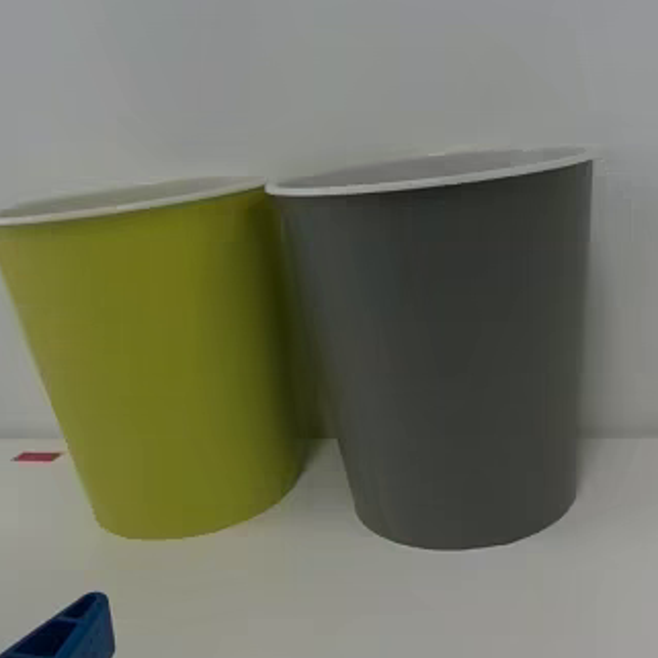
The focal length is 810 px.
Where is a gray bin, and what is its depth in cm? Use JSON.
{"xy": [447, 335], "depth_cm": 44.6}
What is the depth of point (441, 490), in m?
0.488
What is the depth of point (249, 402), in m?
0.548
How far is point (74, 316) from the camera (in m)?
0.486
